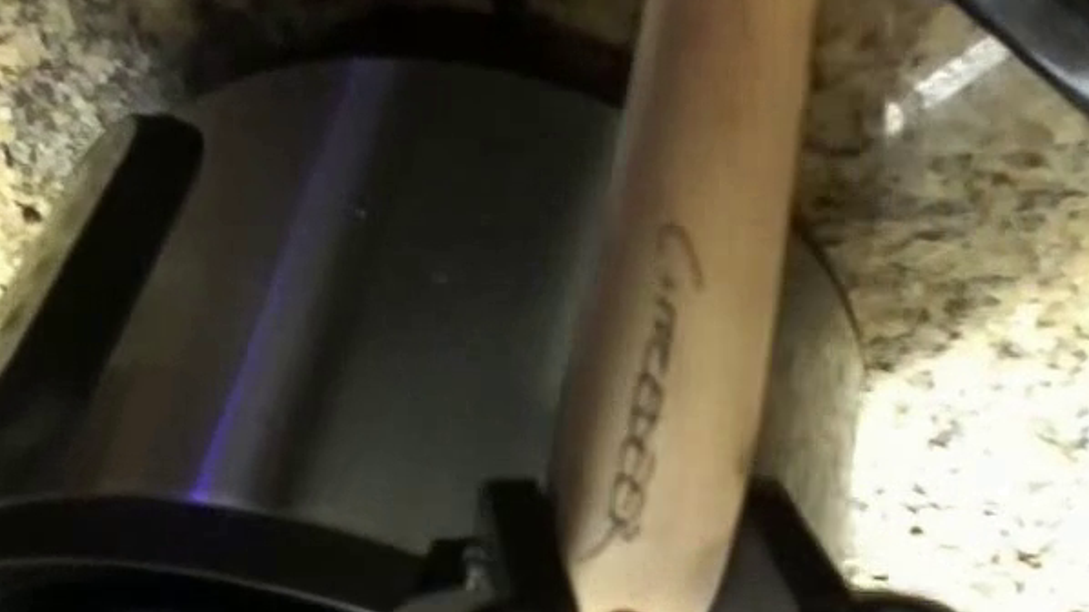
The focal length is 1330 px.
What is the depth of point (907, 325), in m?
0.42
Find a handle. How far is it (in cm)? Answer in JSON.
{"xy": [663, 377], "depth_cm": 14.9}
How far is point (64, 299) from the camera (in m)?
0.30
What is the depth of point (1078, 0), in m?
0.25
